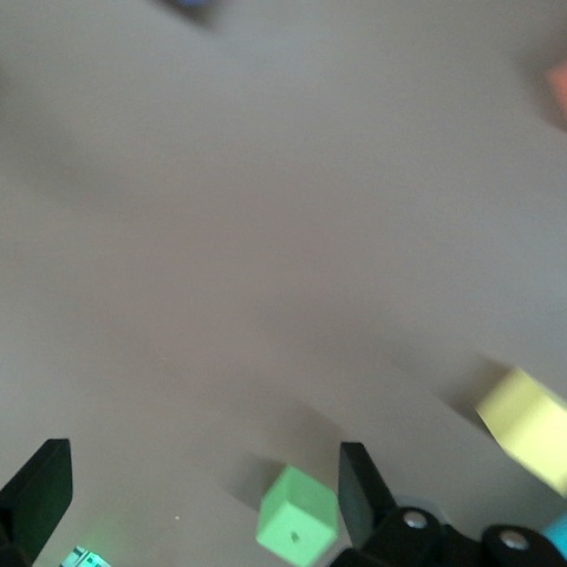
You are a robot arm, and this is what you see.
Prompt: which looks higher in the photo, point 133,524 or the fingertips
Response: The fingertips

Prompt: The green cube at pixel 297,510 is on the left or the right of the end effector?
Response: Right

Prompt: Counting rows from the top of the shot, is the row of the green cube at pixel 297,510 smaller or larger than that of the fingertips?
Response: Larger

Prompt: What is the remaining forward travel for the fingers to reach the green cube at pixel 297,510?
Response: 26.0cm

